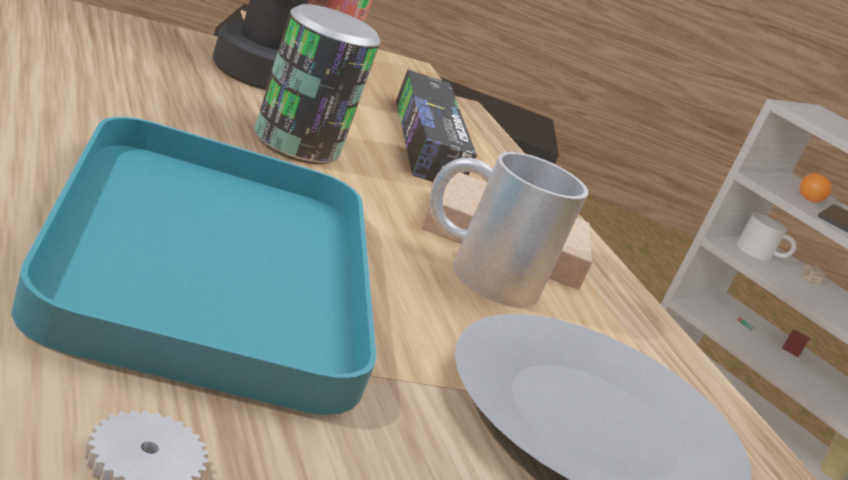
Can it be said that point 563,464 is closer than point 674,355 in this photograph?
Yes

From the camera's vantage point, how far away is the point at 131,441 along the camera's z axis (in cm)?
46.7

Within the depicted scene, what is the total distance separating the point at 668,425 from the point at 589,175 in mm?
3344

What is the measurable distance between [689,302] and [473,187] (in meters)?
1.663

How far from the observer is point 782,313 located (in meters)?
3.604

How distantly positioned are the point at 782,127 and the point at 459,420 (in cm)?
187.7

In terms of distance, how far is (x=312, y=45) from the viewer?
31.64 inches

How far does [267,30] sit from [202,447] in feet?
1.827

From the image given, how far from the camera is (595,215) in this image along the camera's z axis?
12.518 ft

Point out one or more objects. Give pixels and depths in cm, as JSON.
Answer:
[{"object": "gear", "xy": [145, 449], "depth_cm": 47.2}, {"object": "tray", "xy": [205, 269], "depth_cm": 63.4}]

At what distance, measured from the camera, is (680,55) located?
3757 mm

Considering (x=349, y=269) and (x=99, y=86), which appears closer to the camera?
(x=349, y=269)

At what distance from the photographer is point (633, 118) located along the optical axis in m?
3.858

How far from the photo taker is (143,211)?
67.1 centimetres

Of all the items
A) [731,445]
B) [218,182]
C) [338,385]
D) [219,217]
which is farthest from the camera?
[218,182]

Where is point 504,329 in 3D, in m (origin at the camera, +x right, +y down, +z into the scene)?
(0.052, 0.058, 0.680)

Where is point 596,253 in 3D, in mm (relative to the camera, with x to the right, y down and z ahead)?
(147, 12, 901)

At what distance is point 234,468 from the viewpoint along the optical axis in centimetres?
48.8
